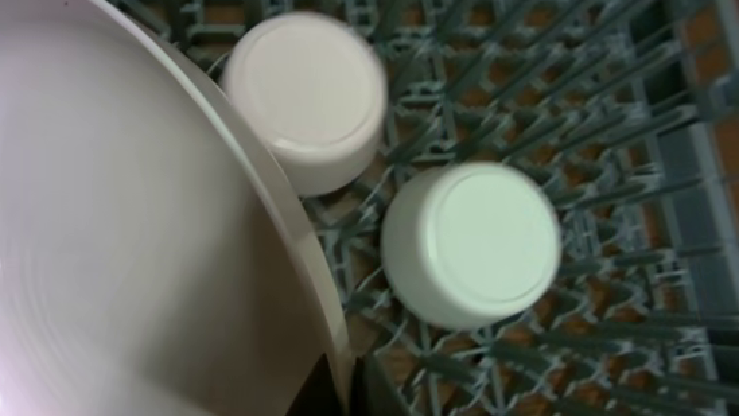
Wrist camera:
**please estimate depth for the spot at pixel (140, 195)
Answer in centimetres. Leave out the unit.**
11.9

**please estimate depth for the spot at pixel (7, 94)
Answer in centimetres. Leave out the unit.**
11.5

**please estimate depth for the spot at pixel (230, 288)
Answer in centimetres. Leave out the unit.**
11.9

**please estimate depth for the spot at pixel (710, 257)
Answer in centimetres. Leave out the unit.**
36.3

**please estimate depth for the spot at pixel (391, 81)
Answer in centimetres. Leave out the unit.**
36.2

